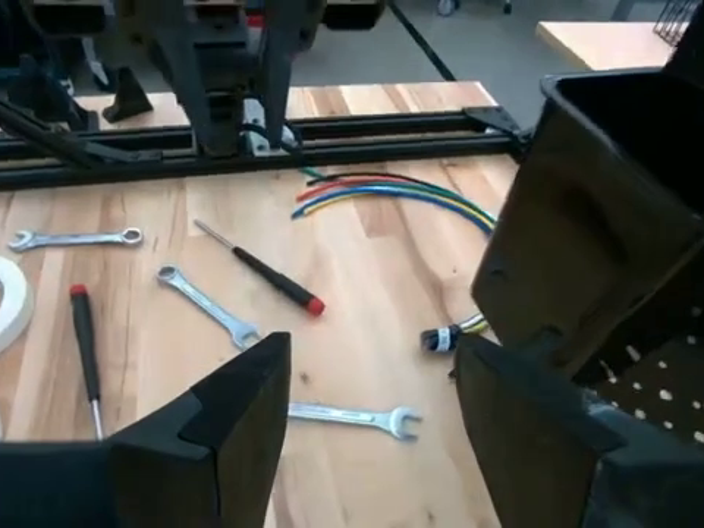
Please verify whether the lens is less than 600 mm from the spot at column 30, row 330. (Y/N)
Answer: Y
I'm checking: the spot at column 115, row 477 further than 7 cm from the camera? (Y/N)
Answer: N
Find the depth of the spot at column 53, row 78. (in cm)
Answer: 54.2 cm
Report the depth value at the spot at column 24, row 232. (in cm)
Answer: 44.2 cm
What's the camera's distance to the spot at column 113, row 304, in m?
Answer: 0.404 m
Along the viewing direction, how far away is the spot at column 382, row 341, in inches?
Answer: 16.2 in
